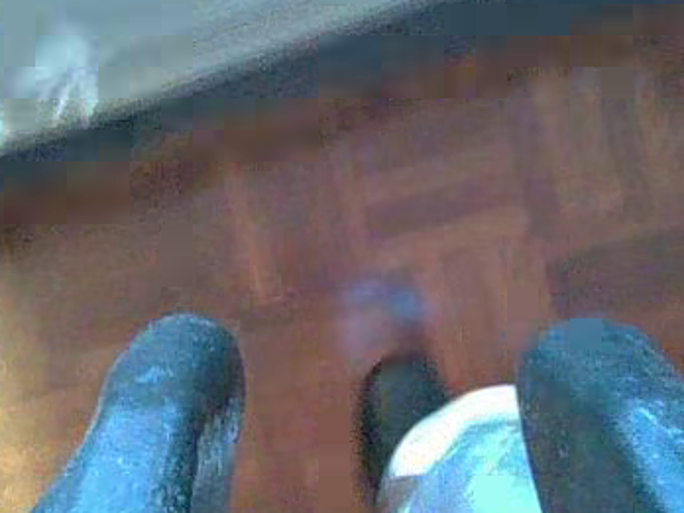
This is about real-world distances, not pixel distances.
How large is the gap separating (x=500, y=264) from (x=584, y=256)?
0.223 feet

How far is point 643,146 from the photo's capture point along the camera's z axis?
0.643m

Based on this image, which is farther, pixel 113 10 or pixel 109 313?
pixel 109 313

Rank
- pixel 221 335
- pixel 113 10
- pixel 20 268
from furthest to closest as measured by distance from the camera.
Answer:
1. pixel 20 268
2. pixel 113 10
3. pixel 221 335

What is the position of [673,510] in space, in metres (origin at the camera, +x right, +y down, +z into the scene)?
(0.027, 0.020, 0.063)

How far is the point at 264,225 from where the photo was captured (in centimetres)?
63.2

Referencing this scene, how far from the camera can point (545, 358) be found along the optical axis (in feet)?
0.308

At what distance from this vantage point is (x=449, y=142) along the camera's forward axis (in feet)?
2.085

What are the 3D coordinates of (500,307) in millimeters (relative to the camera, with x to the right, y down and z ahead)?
(126, 41, 639)

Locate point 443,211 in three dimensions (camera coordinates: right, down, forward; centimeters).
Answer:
(7.9, -3.5, 63.6)

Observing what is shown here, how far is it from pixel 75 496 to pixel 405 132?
23.13 inches

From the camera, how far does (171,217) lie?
629 mm

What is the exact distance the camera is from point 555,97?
2.094 feet

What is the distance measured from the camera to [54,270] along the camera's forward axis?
2.062 feet

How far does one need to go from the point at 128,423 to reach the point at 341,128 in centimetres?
57.3

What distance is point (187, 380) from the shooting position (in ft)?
0.260

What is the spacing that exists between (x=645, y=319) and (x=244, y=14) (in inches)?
17.54

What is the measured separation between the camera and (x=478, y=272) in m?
0.638

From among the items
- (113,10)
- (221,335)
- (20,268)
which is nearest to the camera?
(221,335)

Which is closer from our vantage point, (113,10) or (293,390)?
(113,10)

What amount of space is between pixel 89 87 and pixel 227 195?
0.282 meters

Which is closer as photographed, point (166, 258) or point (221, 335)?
point (221, 335)

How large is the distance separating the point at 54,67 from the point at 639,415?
0.309 m
